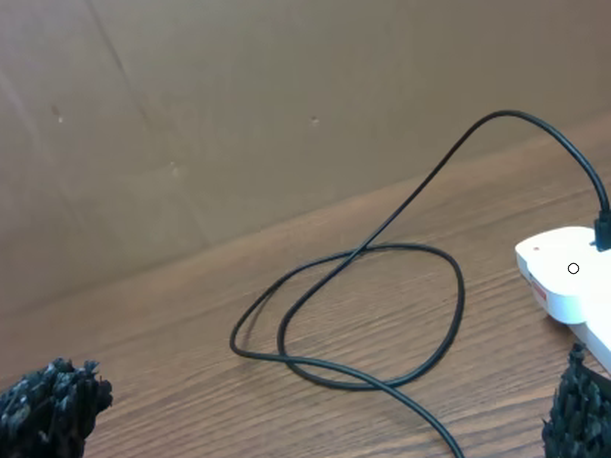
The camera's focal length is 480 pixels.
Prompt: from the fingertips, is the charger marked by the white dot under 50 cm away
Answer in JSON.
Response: {"estimate": true}

